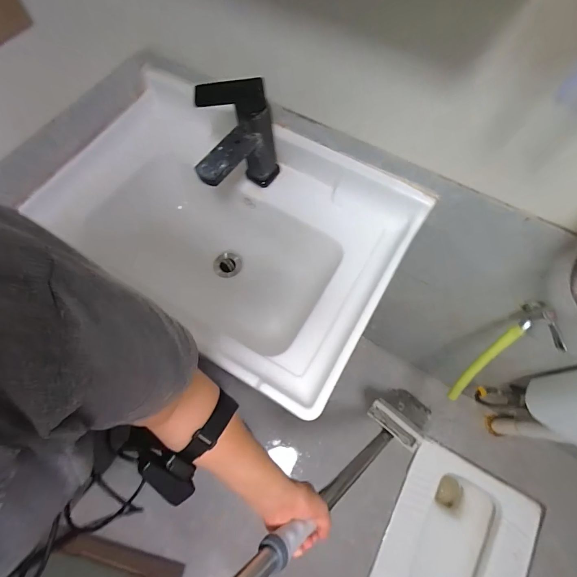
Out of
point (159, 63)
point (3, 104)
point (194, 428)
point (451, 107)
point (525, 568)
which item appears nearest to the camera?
point (194, 428)

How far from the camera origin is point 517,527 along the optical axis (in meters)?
1.052

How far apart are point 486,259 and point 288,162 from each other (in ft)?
1.338

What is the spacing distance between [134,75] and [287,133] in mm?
313

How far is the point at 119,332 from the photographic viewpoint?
208mm

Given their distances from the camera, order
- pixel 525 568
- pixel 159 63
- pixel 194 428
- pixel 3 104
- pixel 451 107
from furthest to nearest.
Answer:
pixel 525 568 > pixel 159 63 > pixel 3 104 > pixel 451 107 > pixel 194 428

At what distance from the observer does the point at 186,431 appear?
13.82 inches

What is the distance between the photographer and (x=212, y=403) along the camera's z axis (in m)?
0.374

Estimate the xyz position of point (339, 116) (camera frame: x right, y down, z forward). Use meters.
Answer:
(0.082, -0.275, 0.516)

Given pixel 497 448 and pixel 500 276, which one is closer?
pixel 500 276

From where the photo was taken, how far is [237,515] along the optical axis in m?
1.139

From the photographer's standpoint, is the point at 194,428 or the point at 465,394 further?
the point at 465,394

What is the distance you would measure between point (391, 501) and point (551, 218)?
1.043 m

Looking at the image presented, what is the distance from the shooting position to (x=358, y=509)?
1073 mm

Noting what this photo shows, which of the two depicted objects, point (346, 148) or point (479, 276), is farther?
point (479, 276)

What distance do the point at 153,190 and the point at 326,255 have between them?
1.285 feet

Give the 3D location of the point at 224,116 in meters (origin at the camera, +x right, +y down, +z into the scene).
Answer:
(-0.123, -0.332, 0.623)

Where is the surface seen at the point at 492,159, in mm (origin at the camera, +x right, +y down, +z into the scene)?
(282, -178, 445)

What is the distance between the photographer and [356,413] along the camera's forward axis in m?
1.193

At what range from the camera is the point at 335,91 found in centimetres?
49.4

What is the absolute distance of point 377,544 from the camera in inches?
40.79

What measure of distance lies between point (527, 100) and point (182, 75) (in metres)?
0.582

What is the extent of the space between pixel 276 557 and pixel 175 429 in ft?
0.631
